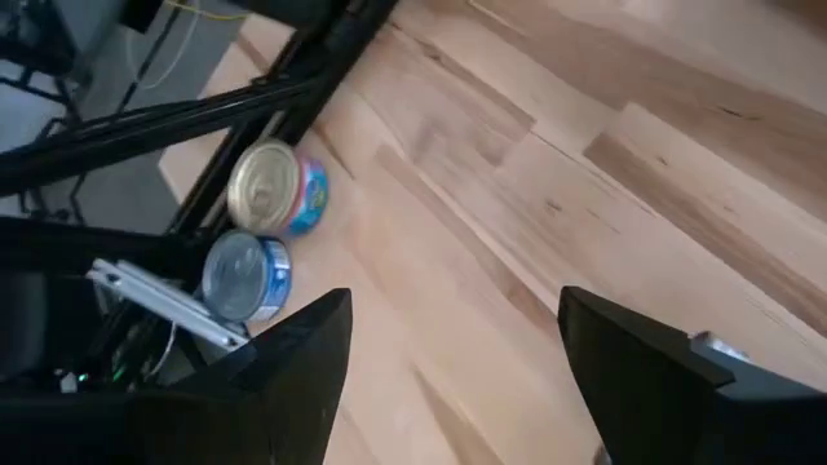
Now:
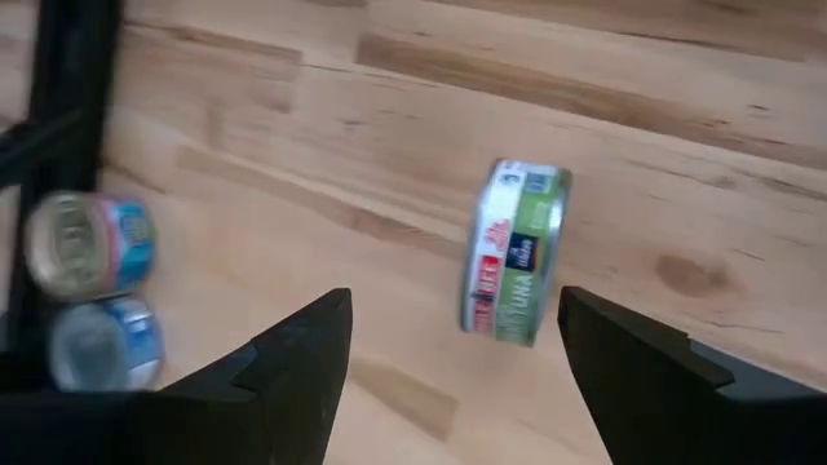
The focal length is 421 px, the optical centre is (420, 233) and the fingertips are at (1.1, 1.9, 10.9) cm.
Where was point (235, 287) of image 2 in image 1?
[372, 285]
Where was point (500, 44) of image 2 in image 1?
[741, 208]
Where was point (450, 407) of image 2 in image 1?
out of view
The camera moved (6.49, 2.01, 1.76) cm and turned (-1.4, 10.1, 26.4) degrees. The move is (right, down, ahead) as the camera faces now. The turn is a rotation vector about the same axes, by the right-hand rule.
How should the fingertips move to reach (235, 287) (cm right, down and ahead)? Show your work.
Same point in image 1: (372, 285)
Lens distortion: small
Without the rotation = (372, 285) rotated by (1.4, -10.1, -26.4) degrees = (325, 310)
Parallax in x = 325 - 235 = 90 px
Pixels from centre = 325 - 420 = -95 px
Depth = (focal length · move right - pixels from centre · move ahead) / parallax = (421 · 6.49 - (-95) · 1.76) / 90 = (2732.29 - (-167.2)) / 90 = 2899.49 / 90 = 32.2 cm
Right of the camera ≈ -14.3 cm
Down from the camera ≈ 4.2 cm
Offset = (right, down, depth) - fingertips = (-14.3, 4.2, 32.2) - (1.1, 1.9, 10.9) = (-15.4, 2.3, 21.3) cm
Between the fingers? no
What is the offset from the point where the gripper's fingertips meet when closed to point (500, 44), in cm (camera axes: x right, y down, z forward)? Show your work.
Same point in image 1: (741, 208)
Lens distortion: small
Without the rotation = (741, 208) rotated by (1.4, -10.1, -26.4) degrees = (599, 90)
Parallax in x = 599 - 500 = 99 px
Pixels from centre = 599 - 420 = 179 px
Depth = (focal length · move right - pixels from centre · move ahead) / parallax = (421 · 6.49 - 179 · 1.76) / 99 = (2732.29 - 315.04) / 99 = 2417.25 / 99 = 24.4 cm
Right of the camera = (x - centre x) · depth / focal length = (500 - 420) · 24.4 / 421 = 4.6 cm
Down from the camera = (y - centre y) · depth / focal length = (44 - 233) · 24.4 / 421 = -11.0 cm
Offset = (right, down, depth) - fingertips = (4.6, -11.0, 24.4) - (1.1, 1.9, 10.9) = (3.5, -12.9, 13.5) cm
Between the fingers? no
